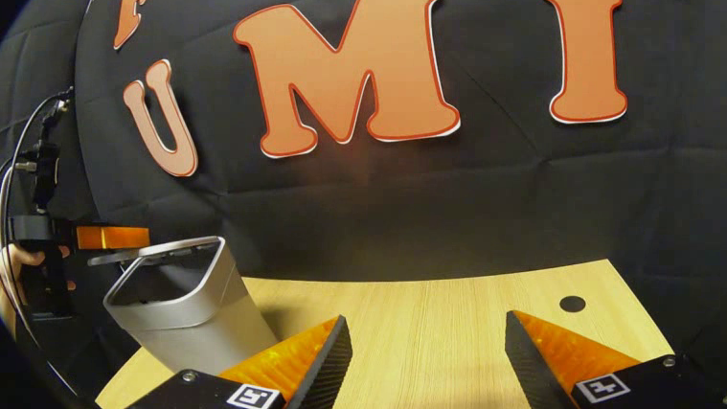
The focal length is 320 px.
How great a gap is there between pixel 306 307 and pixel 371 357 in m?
0.21

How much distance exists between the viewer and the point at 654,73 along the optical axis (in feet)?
0.95

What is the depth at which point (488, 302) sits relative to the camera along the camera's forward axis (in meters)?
0.54

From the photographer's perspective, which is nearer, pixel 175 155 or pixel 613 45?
pixel 613 45

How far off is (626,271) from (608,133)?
1.288 feet

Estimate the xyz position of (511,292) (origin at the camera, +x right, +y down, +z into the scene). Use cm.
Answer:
(28.8, 20.6, 54.0)

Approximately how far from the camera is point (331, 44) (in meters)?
0.41

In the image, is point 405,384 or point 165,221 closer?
point 405,384

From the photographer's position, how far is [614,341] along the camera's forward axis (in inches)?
13.38

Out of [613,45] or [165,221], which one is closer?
[613,45]

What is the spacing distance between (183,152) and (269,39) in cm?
34.4

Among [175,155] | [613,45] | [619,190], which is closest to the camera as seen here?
[613,45]

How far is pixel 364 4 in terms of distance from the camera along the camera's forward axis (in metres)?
0.37

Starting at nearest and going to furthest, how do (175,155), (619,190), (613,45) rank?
1. (613,45)
2. (619,190)
3. (175,155)

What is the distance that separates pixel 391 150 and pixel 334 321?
0.39 metres

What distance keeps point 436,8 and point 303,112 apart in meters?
0.28

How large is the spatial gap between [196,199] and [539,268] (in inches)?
31.23

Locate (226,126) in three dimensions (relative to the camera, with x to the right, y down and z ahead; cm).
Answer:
(-27.4, -16.4, 54.4)

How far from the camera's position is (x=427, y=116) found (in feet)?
1.45

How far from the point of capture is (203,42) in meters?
0.46

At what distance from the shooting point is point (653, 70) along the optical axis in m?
0.29

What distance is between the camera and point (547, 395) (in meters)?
0.07

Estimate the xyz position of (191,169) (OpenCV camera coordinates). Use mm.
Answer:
(-396, -83, 617)
